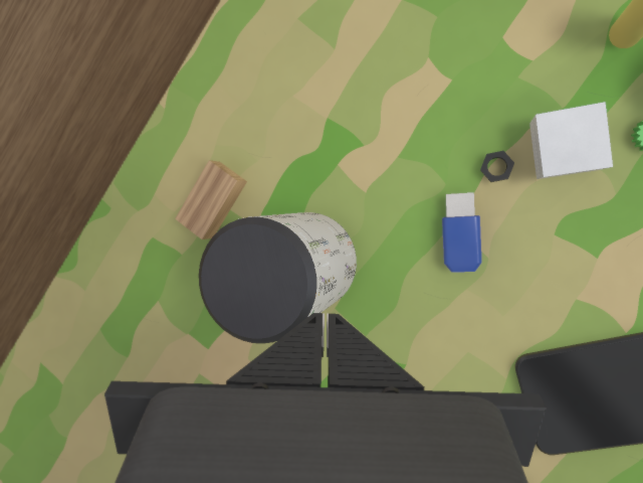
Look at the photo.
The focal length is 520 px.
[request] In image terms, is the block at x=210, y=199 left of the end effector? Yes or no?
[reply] Yes
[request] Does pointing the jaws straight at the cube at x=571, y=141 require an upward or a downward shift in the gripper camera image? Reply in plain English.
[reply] In the camera picture, the jaws need to travel toward the cube at x=571, y=141 by going up.
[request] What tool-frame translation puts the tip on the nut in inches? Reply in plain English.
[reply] Using the gripper's own axes, the move from the fingertips to the nut is 4.6 inches to the right, 0.0 inches up and 7.2 inches forward.
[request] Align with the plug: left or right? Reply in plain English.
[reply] Relative to my fingers, the plug is on my right.
